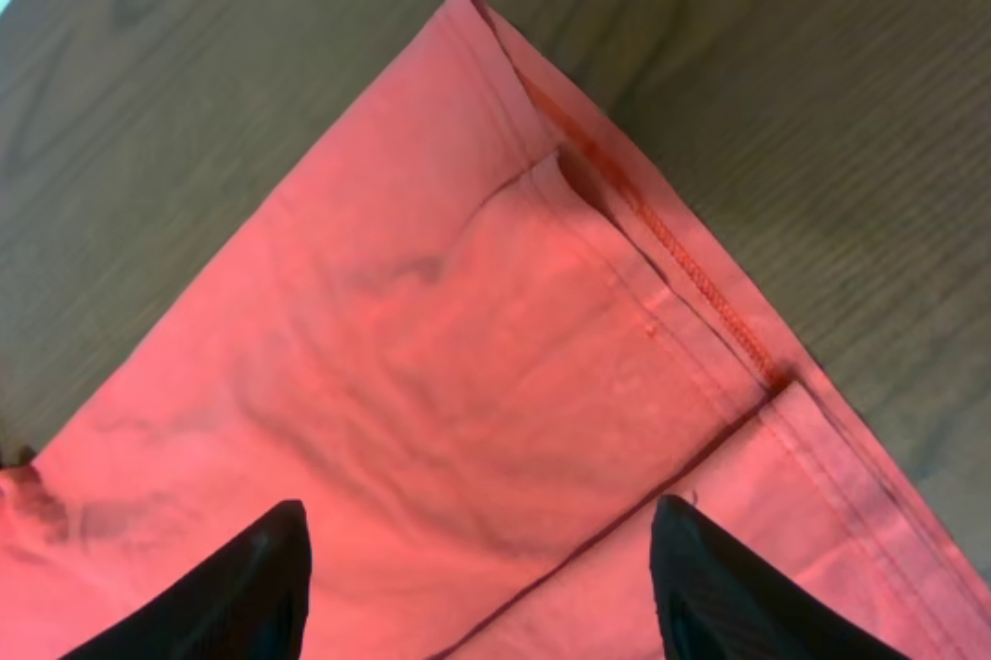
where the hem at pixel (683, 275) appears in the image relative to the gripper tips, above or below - Above.
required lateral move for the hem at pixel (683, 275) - Right.
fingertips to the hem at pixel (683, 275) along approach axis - 15.3 cm.
